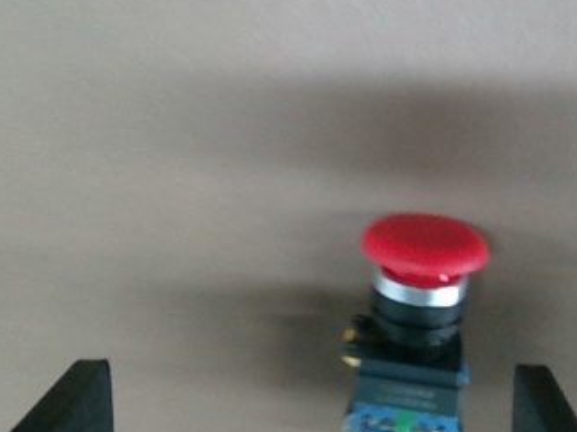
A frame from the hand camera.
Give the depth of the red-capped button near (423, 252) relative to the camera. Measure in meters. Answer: 0.201m
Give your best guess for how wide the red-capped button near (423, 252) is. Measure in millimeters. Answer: 38mm
